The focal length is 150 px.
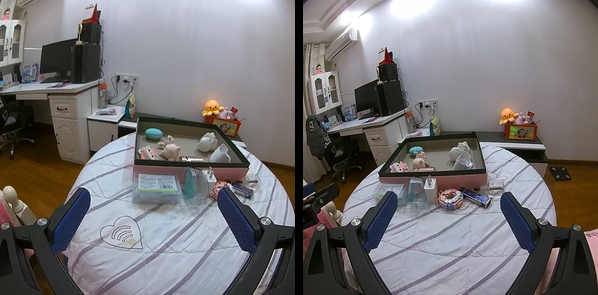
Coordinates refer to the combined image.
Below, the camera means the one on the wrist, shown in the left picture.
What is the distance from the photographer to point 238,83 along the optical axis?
1.244 metres

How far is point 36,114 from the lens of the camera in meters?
1.781

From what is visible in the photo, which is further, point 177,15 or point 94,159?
point 177,15

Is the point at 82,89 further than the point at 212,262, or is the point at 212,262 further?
the point at 82,89

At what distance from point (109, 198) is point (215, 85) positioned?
4.765ft

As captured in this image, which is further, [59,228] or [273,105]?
[273,105]

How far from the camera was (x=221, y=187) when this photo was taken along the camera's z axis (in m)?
0.290

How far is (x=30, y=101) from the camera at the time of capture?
1.610 meters

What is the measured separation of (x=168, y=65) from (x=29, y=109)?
1656 millimetres

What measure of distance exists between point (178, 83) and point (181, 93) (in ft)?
0.330

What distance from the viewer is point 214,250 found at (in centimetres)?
18.6

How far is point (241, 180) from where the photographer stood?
320mm

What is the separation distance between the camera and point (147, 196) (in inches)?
10.24

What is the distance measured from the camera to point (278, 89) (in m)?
1.144

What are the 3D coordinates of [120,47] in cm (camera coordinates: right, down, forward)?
(-26.8, -97.6, 125.4)

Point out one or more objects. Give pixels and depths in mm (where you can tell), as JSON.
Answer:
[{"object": "pink figurine", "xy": [172, 151], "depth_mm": 367}, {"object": "white mug", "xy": [219, 154], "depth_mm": 346}, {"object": "teal case", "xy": [153, 133], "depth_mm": 452}, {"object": "white charger", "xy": [210, 181], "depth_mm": 272}, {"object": "striped bed cover", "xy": [169, 242], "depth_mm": 202}, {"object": "office chair", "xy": [10, 122]}]

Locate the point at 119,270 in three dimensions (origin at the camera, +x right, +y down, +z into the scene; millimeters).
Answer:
(-39, 166, 157)

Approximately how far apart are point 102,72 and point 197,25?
1057mm
